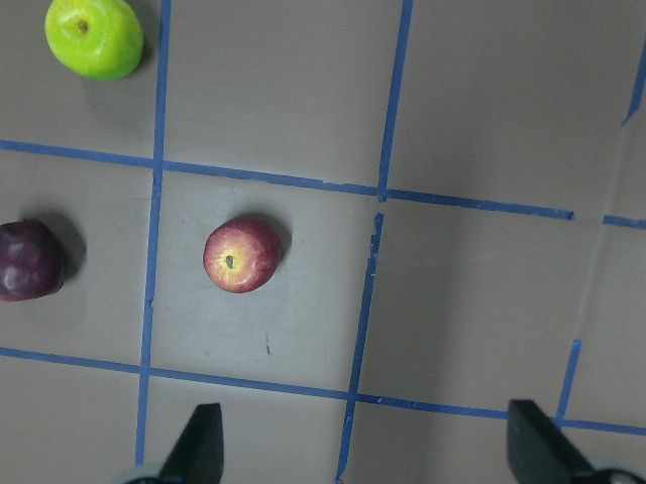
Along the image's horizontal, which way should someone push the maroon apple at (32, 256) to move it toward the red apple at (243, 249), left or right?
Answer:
Right
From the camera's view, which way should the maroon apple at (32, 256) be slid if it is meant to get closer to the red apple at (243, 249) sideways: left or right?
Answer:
Right
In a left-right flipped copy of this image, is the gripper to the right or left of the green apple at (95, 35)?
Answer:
Left
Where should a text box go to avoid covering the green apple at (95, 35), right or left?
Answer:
Right
